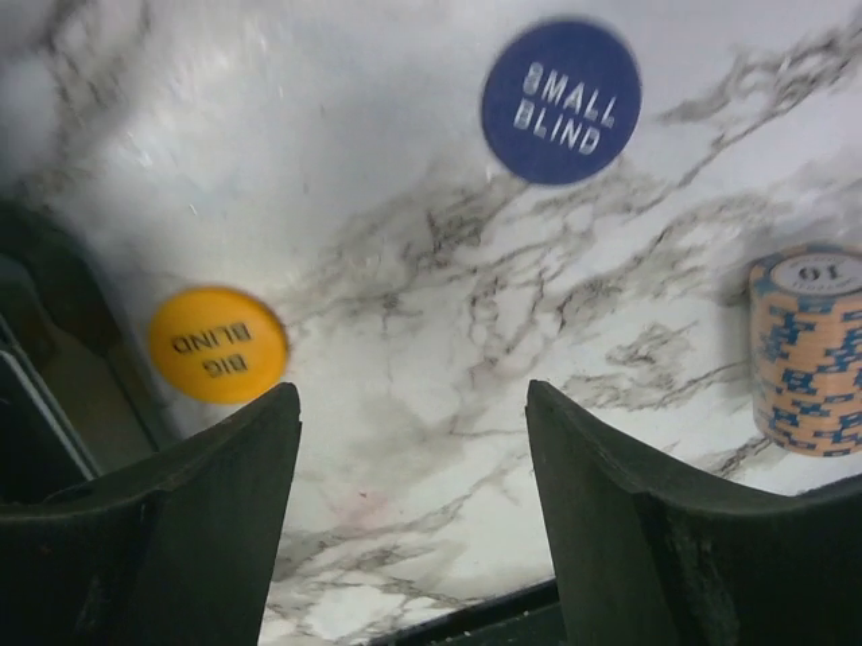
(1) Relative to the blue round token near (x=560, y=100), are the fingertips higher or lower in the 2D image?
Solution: lower
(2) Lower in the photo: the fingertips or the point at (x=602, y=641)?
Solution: the point at (x=602, y=641)
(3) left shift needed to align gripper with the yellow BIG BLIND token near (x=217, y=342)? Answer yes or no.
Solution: yes
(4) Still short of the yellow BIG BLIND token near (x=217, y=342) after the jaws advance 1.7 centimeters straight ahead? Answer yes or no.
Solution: yes
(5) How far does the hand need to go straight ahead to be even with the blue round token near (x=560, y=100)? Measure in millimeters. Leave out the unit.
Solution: 72
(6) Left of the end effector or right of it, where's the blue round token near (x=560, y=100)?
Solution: right
